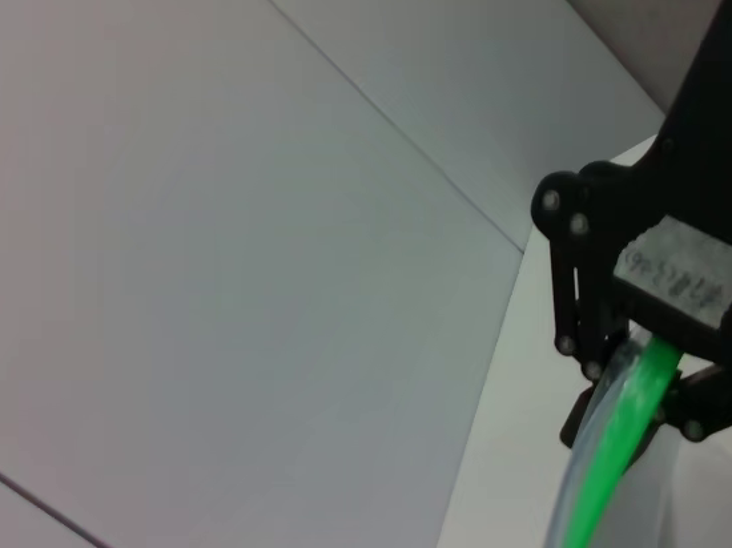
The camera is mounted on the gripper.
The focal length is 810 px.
| camera range to point <450, 471> | 53.6 centimeters |
| depth to point <188, 365> | 42.8 centimeters |
| point <386, 273> depth | 53.0 centimeters |
| z offset point <445, 27> from point <60, 539> | 24.1 centimeters |
| d(point <260, 435>, point <445, 27>) | 34.0 centimeters |
| distance camera to point <260, 435> | 44.8 centimeters |
| distance from point <450, 471> to point <188, 365> | 20.2 centimeters |
